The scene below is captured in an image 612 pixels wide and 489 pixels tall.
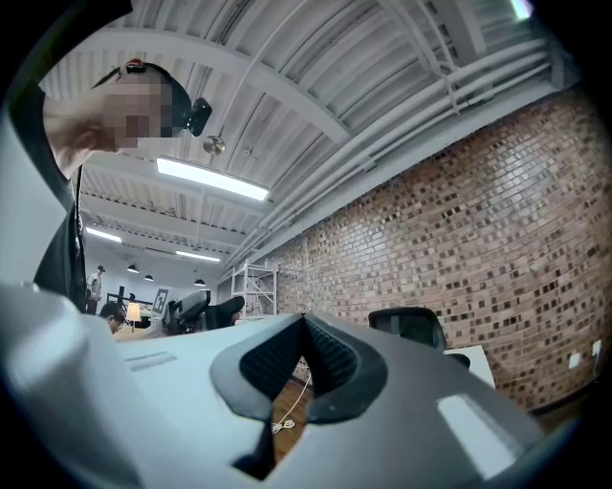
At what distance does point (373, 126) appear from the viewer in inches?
54.98
